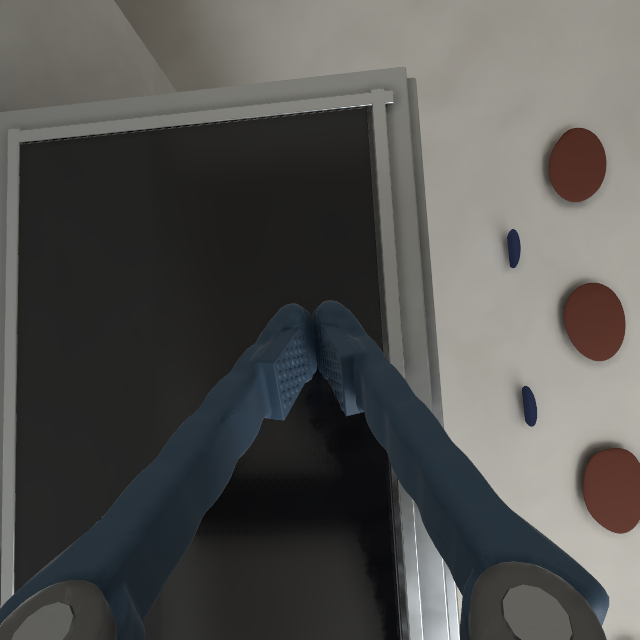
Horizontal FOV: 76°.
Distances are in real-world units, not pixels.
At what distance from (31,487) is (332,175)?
0.304 metres

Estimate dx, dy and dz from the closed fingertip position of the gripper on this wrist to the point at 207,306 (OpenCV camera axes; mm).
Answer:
(-77, -16, 108)

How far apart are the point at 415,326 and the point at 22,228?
0.297 m

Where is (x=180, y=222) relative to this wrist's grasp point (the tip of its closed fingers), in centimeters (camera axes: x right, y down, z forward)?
(-9.8, -7.6, 11.5)

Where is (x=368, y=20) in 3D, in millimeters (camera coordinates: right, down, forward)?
(153, -947, 1282)

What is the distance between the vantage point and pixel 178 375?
0.282 metres

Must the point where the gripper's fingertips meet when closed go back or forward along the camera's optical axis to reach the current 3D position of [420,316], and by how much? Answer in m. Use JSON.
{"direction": "forward", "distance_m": 0.097}

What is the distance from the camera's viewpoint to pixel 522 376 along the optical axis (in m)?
1.150

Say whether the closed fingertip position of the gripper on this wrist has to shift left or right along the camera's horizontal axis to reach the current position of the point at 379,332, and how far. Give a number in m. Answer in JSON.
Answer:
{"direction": "right", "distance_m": 0.042}

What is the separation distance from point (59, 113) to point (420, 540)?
40.4 cm

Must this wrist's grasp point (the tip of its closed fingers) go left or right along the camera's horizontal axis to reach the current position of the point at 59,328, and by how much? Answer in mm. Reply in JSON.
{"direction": "left", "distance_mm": 186}

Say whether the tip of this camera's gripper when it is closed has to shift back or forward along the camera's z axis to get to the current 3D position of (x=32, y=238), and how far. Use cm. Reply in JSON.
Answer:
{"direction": "forward", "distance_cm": 12.4}

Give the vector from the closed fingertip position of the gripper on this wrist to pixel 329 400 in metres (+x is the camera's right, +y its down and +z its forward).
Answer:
(0.009, 0.048, 0.095)

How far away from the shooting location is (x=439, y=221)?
120.8cm

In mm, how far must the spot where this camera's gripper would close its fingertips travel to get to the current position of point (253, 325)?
113

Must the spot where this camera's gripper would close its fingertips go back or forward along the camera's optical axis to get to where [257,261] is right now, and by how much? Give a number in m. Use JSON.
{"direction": "forward", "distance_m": 0.107}

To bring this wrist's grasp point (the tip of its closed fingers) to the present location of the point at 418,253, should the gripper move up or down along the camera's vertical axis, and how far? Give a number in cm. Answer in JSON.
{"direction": "up", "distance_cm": 5.2}

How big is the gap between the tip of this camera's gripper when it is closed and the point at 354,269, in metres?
0.112

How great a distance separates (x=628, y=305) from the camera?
114.0 centimetres

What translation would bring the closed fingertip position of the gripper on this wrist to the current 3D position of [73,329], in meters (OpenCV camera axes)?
(-0.175, 0.000, 0.115)
